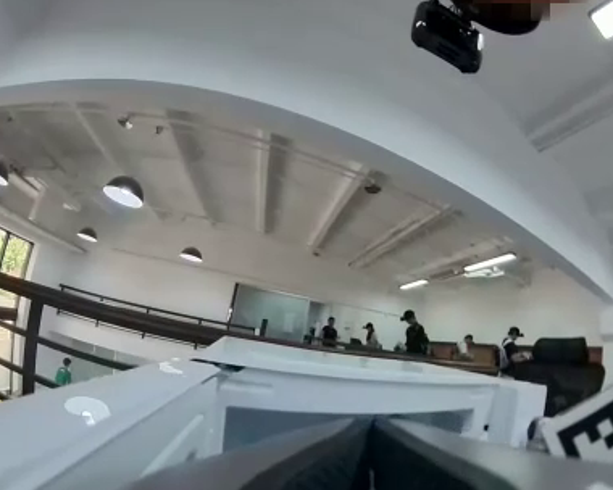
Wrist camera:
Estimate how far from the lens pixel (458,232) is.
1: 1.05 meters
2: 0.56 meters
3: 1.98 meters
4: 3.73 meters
4
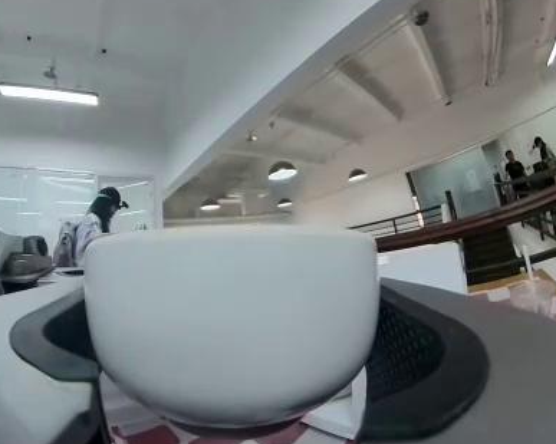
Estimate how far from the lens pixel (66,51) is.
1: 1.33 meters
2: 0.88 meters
1
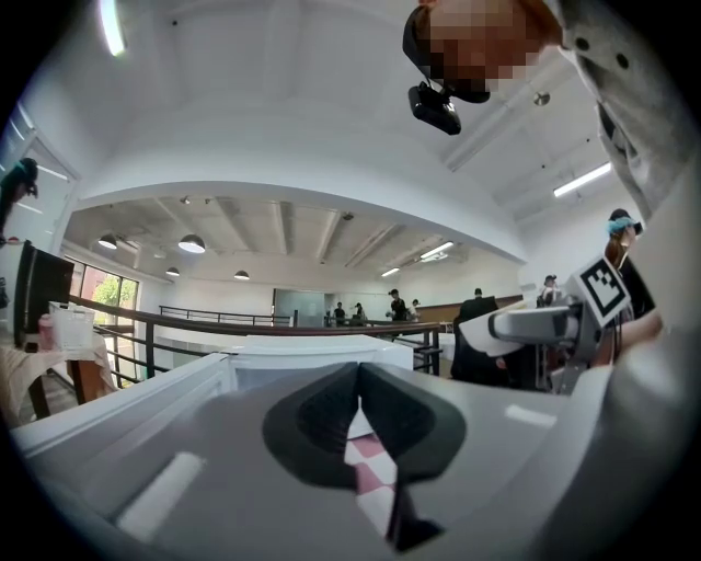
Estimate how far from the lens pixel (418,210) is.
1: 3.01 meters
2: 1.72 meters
2
